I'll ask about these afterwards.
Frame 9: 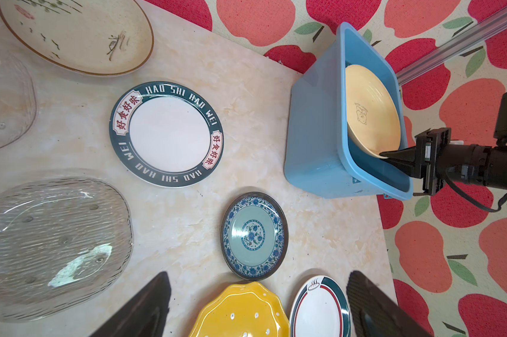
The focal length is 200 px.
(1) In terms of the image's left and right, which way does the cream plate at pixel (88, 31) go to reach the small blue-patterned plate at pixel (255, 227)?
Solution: right
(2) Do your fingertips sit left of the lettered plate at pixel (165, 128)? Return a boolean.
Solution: False
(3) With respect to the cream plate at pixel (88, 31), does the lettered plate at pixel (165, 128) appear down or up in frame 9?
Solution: down
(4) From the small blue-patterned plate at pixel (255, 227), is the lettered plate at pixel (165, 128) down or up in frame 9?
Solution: up
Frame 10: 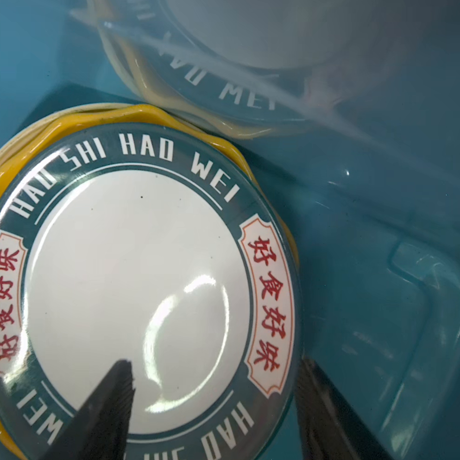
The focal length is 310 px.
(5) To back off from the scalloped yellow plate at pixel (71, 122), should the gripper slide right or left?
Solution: right
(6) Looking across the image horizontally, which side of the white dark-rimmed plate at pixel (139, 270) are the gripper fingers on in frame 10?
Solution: right
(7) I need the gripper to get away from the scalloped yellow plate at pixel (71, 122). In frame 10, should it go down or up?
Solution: down
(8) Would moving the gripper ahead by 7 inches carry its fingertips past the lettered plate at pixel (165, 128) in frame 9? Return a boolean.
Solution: False
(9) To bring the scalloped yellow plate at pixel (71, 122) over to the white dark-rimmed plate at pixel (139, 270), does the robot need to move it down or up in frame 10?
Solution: down
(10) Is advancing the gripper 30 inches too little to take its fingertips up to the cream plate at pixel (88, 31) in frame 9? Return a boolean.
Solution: False
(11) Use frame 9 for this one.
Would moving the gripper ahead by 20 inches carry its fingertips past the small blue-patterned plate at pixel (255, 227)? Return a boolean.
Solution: True
